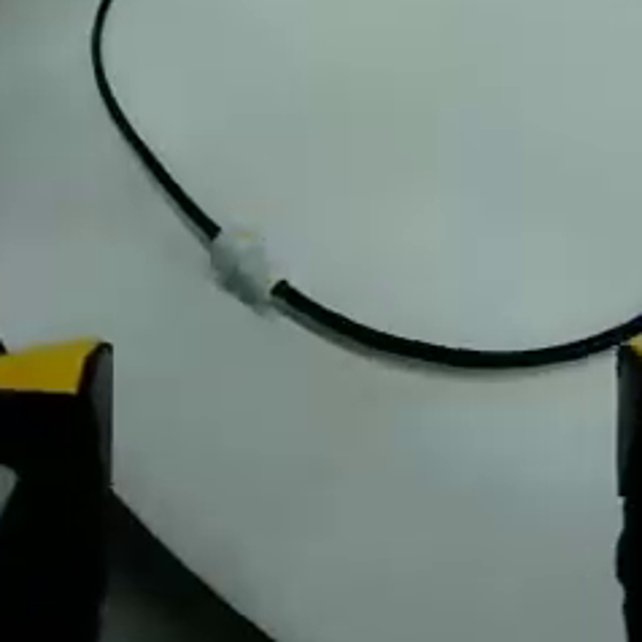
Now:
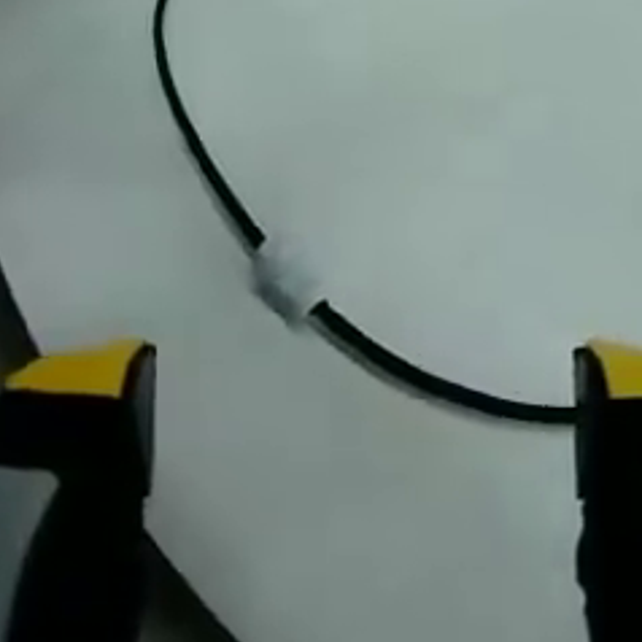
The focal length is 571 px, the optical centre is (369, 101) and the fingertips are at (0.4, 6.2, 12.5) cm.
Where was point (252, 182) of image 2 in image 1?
[204, 183]
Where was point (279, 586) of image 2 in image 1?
[281, 578]
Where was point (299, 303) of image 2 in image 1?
[260, 286]
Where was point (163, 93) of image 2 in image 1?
[109, 115]
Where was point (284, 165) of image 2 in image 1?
[235, 164]
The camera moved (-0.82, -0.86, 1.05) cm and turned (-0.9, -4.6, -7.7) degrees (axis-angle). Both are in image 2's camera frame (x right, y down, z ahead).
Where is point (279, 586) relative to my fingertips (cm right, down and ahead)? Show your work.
Same point in image 1: (281, 578)
Lens distortion: too large to triangulate
Depth ≈ 13.5 cm
Right of the camera ≈ -3.0 cm
Down from the camera ≈ 16.0 cm
Offset = (right, down, depth) - fingertips = (-3.0, 16.0, 13.5) - (0.4, 6.2, 12.5) = (-3.4, 9.8, 1.0) cm
If I closed now, would that point be between the fingertips? no
